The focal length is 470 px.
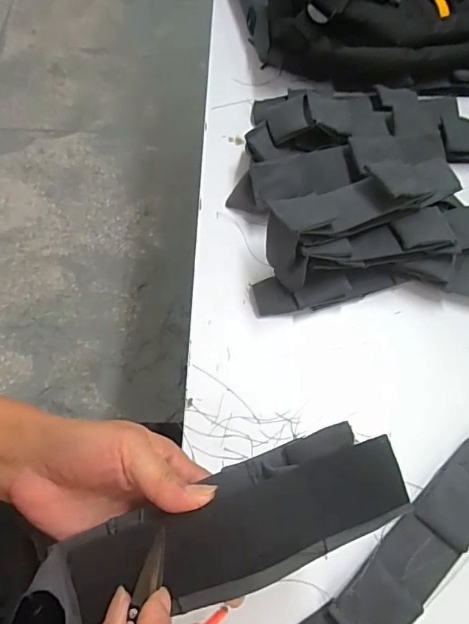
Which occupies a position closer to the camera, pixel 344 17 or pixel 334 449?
pixel 334 449

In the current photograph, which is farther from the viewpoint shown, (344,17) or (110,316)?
(110,316)

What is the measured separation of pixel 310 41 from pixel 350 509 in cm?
48.9

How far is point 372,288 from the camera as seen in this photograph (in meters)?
0.452

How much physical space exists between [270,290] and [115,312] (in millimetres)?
952

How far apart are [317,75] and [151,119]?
1303 mm

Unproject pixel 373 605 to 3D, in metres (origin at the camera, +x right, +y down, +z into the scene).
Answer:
(0.097, 0.205, 0.320)

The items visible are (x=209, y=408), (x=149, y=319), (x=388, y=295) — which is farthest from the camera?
(x=149, y=319)

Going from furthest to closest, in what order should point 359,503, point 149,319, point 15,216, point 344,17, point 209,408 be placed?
point 15,216 → point 149,319 → point 344,17 → point 209,408 → point 359,503

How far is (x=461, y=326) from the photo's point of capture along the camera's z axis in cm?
44.3

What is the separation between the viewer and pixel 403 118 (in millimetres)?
497

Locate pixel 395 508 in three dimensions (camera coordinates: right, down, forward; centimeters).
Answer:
(8.5, 10.4, 24.4)

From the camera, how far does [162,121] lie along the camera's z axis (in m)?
1.711

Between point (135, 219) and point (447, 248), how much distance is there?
119.5 centimetres

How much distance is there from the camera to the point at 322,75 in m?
0.565

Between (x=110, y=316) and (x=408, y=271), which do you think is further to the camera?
(x=110, y=316)

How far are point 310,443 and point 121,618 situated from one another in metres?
0.122

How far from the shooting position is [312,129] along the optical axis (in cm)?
46.4

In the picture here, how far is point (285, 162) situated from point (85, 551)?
37.2 cm

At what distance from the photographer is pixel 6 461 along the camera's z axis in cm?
25.1

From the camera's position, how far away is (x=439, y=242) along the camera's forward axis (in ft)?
1.391

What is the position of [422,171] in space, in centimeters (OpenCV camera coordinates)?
(18.4, -13.7, 46.3)

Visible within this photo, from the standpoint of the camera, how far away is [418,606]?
0.322 m
